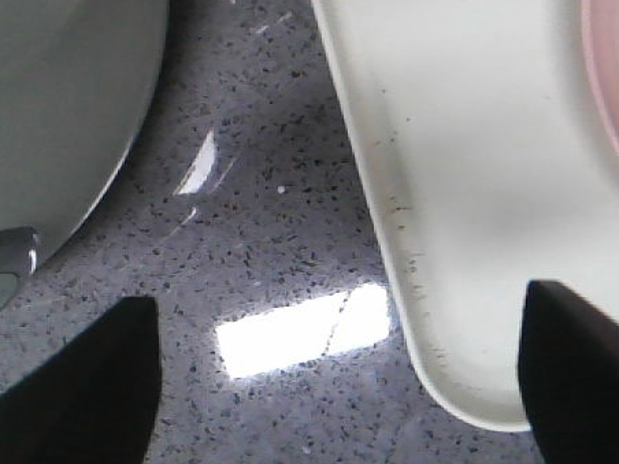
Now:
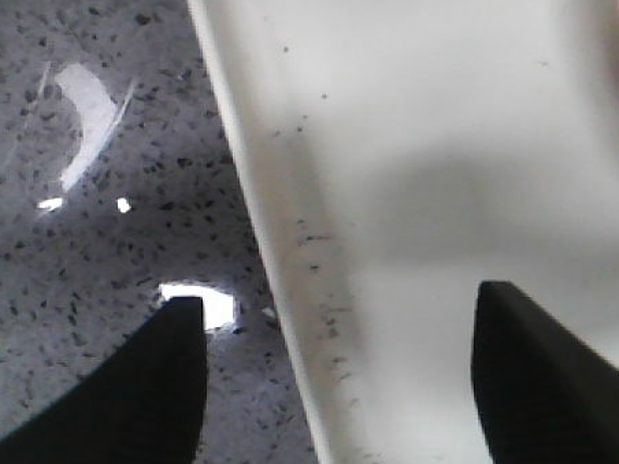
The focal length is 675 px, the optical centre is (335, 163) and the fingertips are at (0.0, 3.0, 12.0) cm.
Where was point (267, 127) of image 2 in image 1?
[373, 139]
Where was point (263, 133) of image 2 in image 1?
[371, 142]
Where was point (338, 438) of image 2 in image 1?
[419, 339]
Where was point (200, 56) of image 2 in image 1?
[331, 95]
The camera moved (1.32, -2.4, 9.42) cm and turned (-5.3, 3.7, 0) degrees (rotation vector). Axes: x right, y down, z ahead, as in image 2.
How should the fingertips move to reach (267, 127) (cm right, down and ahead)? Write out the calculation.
In image 1: (373, 139)
Lens distortion: small
With the camera's turn undone = (373, 139) rotated by (5.3, -3.7, 0) degrees = (329, 76)
Shift in x = 329 − 267 = 62 px
Pixels from centre = 329 − 335 = -6 px
Depth = (focal length × move right − pixels from centre × move ahead) ÷ shift = (675 × 1.32 − (-6) × 9.42) ÷ 62 = (891 − (-56.52)) ÷ 62 = 947.52 ÷ 62 = 15.3 cm
Right of the camera = (x − centre x) × depth ÷ focal length = (267 − 335) × 15.3 ÷ 675 = -1.5 cm
Down from the camera = (y − centre y) × depth ÷ focal length = (127 − 163) × 15.3 ÷ 675 = -0.8 cm
From the fingertips = (right, down, depth) − fingertips = (-1.5, -0.8, 15.3) − (0.0, 3.0, 12.0) = (-1.5, -3.8, 3.3) cm
Between the fingers? no
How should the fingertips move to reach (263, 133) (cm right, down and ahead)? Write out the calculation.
In image 1: (371, 142)
Lens distortion: small
With the camera's turn undone = (371, 142) rotated by (5.3, -3.7, 0) degrees = (327, 79)
Shift in x = 327 − 263 = 64 px
Pixels from centre = 327 − 335 = -8 px
Depth = (focal length × move right − pixels from centre × move ahead) ÷ shift = (675 × 1.32 − (-8) × 9.42) ÷ 64 = (891 − (-75.36)) ÷ 64 = 966.36 ÷ 64 = 15.1 cm
Right of the camera = (x − centre x) × depth ÷ focal length = (263 − 335) × 15.1 ÷ 675 = -1.6 cm
Down from the camera = (y − centre y) × depth ÷ focal length = (133 − 163) × 15.1 ÷ 675 = -0.7 cm
From the fingertips = (right, down, depth) − fingertips = (-1.6, -0.7, 15.1) − (0.0, 3.0, 12.0) = (-1.6, -3.7, 3.1) cm
Between the fingers? no
